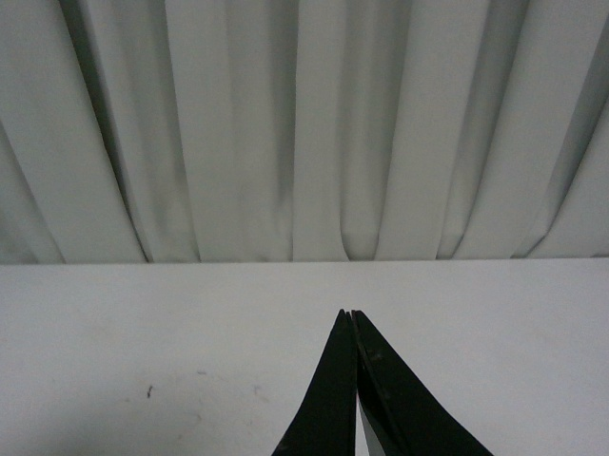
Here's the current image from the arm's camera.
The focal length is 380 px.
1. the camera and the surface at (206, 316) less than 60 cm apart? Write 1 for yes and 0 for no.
1
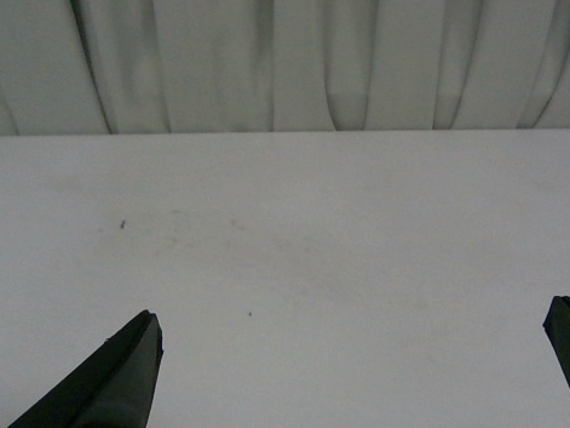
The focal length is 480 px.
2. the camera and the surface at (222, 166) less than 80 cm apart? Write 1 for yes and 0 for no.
1
